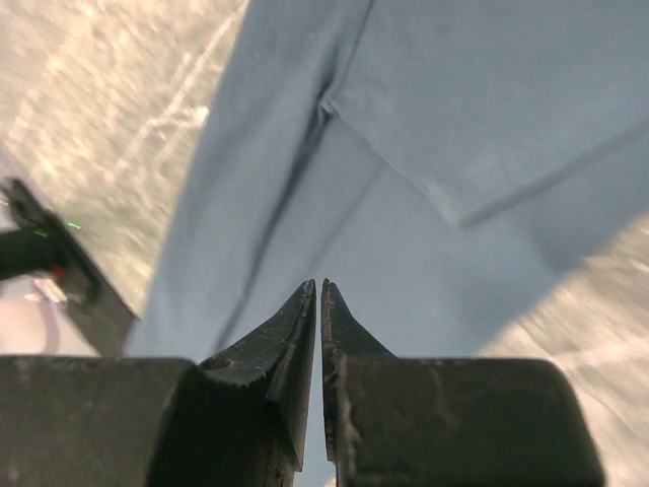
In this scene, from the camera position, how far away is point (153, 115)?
34.7 cm

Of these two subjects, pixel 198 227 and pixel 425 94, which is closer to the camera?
pixel 425 94

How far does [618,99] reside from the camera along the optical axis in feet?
0.59

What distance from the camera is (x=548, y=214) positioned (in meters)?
0.21

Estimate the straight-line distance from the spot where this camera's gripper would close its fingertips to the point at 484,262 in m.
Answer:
0.12

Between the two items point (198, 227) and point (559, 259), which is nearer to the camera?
point (559, 259)

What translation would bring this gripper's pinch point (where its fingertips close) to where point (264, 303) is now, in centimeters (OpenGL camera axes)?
(-5.2, -3.4, -18.6)

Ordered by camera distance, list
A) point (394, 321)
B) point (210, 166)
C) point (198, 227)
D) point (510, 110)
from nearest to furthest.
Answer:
point (510, 110) → point (394, 321) → point (210, 166) → point (198, 227)

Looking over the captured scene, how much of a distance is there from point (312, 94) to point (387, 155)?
6.5 cm

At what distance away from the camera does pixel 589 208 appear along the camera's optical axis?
0.641 feet

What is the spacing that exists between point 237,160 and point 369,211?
117mm

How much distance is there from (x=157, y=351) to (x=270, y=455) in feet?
1.44

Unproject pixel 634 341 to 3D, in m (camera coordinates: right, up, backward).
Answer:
(0.153, -0.051, -0.200)

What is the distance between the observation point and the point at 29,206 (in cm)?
50.3

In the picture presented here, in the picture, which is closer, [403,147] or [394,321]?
[403,147]

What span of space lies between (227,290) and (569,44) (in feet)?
0.98

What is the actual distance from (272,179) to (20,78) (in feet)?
1.24

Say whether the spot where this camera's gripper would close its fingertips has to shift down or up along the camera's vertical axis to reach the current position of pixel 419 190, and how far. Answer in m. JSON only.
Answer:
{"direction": "up", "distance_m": 0.049}

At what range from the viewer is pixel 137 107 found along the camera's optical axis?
0.36m

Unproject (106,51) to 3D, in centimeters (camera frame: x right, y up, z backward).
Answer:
(-20.5, 17.3, -35.8)

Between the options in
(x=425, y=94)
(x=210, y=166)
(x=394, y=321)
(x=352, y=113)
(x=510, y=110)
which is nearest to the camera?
(x=510, y=110)

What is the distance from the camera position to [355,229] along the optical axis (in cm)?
27.0

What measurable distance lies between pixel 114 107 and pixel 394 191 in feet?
0.96

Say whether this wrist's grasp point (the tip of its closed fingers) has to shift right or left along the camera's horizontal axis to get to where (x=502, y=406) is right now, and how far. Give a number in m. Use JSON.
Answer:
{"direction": "right", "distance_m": 0.019}

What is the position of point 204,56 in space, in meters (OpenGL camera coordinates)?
(-0.097, 0.140, -0.299)

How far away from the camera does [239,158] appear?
1.009 ft

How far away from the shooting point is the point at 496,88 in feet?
0.67
